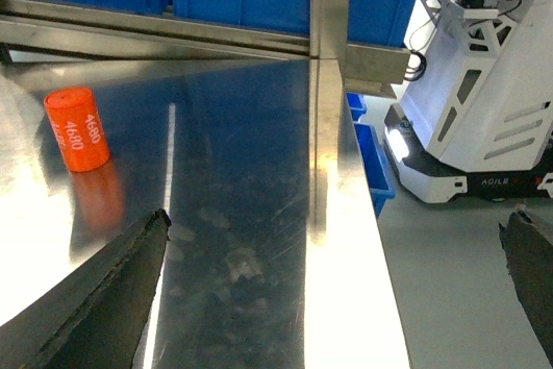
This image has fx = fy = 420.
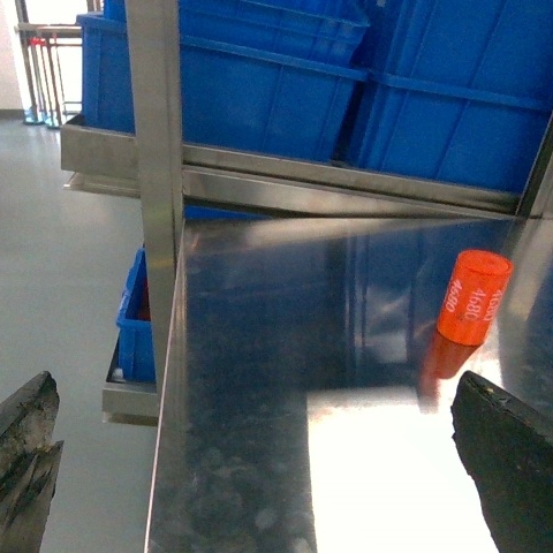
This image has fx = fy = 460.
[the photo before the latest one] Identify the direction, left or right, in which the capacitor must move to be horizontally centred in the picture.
Right.

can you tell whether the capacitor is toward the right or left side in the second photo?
Right.

